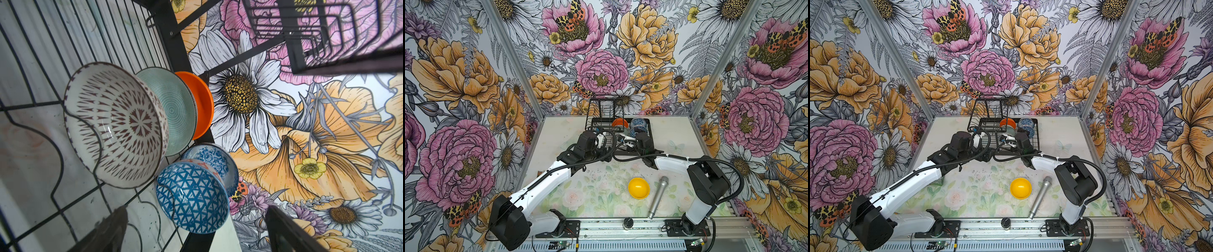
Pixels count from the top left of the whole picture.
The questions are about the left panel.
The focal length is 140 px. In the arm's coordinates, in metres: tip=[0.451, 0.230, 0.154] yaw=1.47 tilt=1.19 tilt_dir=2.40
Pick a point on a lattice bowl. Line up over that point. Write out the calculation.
Lattice bowl: pixel (115, 124)
Spot straight below the gripper: (98, 205)
Offset right in the image ≈ -0.008 m, after correcting for the viewing angle (in raw pixels, the point is right of the landing spot)
Offset up in the image ≈ 0.089 m
Image right, in the arm's axes = (cos(yaw), sin(yaw)) = (cos(1.47), sin(1.47)) = (0.101, 0.995)
Image up, in the arm's axes = (-sin(yaw), cos(yaw)) = (-0.995, 0.101)
Move = offset right · image right + offset up · image up = -0.008 · (0.101, 0.995) + 0.089 · (-0.995, 0.101) = (-0.089, 0.001) m
New position = tip + move = (0.451, 0.230) + (-0.089, 0.001) = (0.362, 0.231) m
Distance to move = √((-0.089)² + 0.001²) = 0.089 m
Lined up before the move (within 0.02 m)? 0.089 ≥ 0.02, so no
